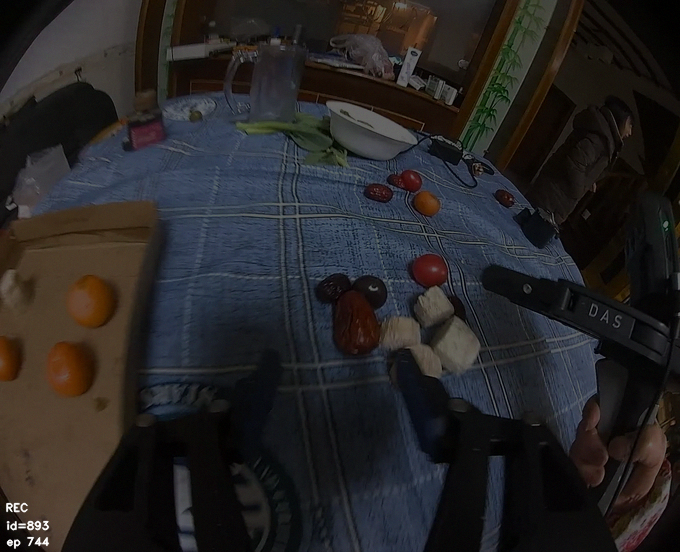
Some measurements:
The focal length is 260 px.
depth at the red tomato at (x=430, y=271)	212 mm
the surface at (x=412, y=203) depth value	315 mm
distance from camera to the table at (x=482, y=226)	332 mm
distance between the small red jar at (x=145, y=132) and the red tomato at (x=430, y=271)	400 mm
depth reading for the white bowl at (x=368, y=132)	306 mm
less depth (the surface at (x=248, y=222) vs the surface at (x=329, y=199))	the surface at (x=248, y=222)
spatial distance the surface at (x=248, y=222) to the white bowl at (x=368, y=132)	210 mm
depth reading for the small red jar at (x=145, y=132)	239 mm
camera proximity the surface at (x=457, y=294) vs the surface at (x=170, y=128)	the surface at (x=457, y=294)
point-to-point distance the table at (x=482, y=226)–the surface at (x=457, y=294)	165 mm
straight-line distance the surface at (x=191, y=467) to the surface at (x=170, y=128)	470 mm
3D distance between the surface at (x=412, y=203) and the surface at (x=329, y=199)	116 mm
